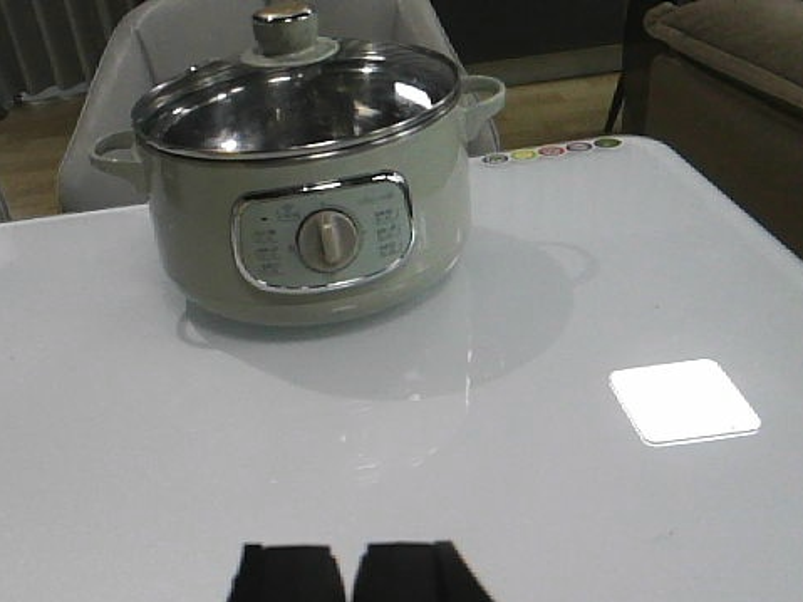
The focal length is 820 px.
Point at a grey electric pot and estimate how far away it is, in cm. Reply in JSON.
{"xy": [302, 166], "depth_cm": 51.0}
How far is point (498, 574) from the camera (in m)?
0.40
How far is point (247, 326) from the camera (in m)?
0.62
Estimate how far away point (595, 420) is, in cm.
49.0
